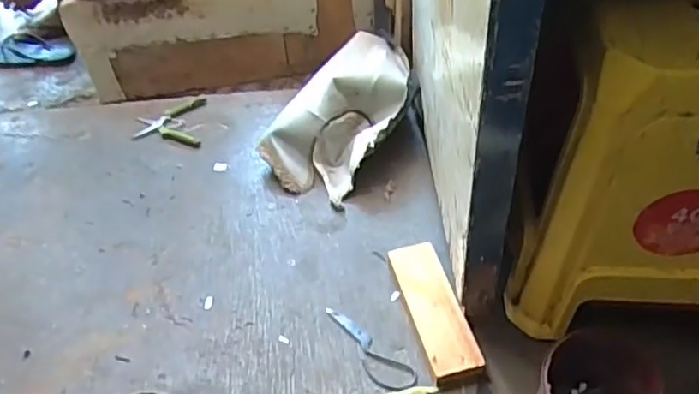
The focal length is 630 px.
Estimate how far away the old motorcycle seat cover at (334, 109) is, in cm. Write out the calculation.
Edges: (388, 40), (288, 191)
Physical span across the line of sight ≈ 36.1 cm
Apparent span = √((388 − 288)² + (191 − 40)²) = 181 px
Depth = focal length × physical span ÷ apparent span = 630 × 36.1 ÷ 181 = 125.7 cm
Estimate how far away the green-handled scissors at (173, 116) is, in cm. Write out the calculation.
Edges: (132, 139), (198, 139)
Physical span across the line of sight ≈ 14.5 cm
Apparent span = 198 − 132 = 66 px
Depth = focal length × physical span ÷ apparent span = 630 × 14.5 ÷ 66 = 138.4 cm
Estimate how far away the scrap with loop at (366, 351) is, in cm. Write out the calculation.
Edges: (325, 309), (417, 383)
Physical span across the line of sight ≈ 18.4 cm
Apparent span = √((417 − 325)² + (383 − 309)²) = 118 px
Depth = focal length × physical span ÷ apparent span = 630 × 18.4 ÷ 118 = 98.2 cm
